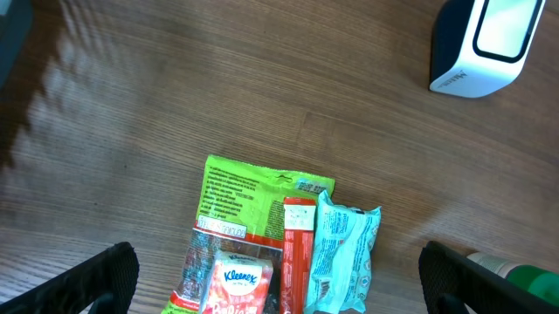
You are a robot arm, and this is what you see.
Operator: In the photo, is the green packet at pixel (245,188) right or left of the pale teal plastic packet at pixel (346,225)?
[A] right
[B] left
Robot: B
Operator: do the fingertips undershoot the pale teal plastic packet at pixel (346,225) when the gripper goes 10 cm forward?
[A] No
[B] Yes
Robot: B
